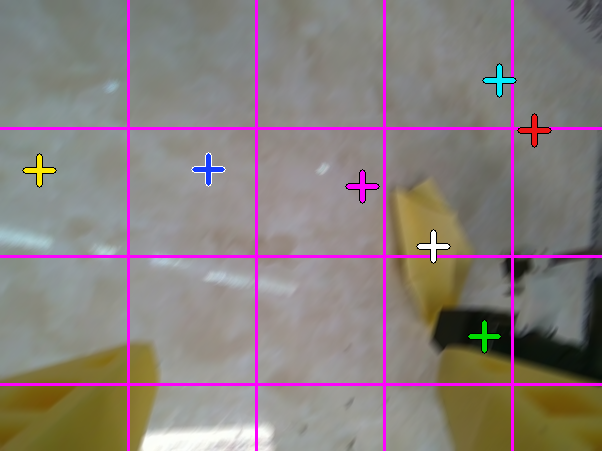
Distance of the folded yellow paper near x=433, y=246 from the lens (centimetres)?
39.8
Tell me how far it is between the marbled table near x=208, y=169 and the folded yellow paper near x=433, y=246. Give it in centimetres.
25.1
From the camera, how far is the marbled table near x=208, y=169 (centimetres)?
28.9
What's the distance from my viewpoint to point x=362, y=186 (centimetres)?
36.7
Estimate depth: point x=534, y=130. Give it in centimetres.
53.4
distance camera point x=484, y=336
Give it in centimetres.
31.8
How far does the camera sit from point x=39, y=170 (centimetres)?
23.3
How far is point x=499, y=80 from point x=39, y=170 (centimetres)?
53.0
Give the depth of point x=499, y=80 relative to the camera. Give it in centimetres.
48.9
